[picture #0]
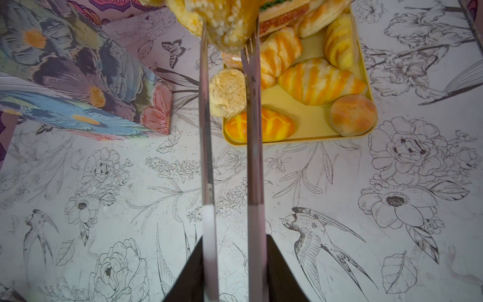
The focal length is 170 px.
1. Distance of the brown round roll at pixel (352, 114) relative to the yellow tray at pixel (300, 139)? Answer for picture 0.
8.4 centimetres
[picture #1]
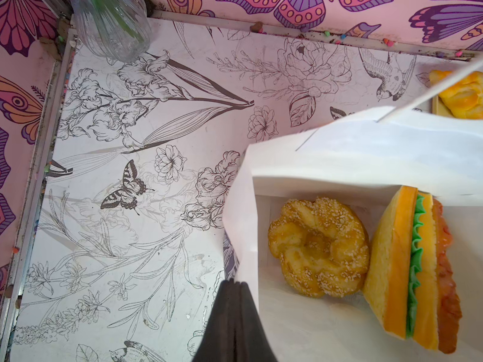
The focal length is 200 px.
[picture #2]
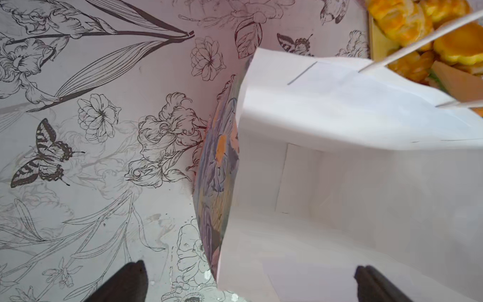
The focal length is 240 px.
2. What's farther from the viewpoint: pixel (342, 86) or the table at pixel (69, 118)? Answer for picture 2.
the table at pixel (69, 118)
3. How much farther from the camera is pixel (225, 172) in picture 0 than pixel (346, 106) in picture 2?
14.5 centimetres
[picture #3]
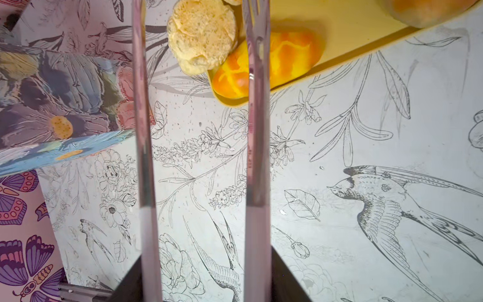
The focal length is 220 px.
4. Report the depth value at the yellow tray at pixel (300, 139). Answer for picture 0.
30.2 centimetres
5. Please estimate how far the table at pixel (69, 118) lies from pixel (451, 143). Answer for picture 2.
44.2 centimetres
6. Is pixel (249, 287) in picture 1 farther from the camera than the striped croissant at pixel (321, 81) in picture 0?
no
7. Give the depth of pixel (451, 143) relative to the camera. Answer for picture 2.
19.1 centimetres
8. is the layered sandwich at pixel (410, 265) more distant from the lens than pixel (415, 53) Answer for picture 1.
no
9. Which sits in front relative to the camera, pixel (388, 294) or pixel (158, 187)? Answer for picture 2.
pixel (388, 294)
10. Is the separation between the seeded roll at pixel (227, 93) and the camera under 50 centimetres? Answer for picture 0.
yes
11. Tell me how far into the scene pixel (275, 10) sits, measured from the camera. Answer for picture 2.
40.2 centimetres
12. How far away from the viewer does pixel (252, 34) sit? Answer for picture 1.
37.9 centimetres
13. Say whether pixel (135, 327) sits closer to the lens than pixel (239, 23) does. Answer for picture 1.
yes
